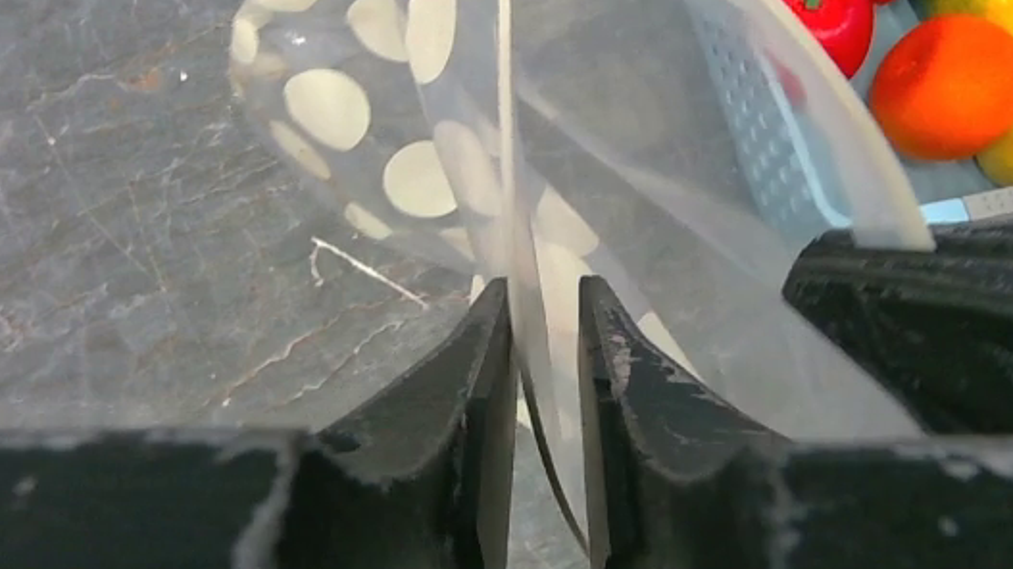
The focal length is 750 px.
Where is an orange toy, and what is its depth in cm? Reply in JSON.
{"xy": [950, 91], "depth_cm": 36.3}
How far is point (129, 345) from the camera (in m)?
0.353
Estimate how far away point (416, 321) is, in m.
0.367
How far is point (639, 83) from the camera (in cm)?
41.7
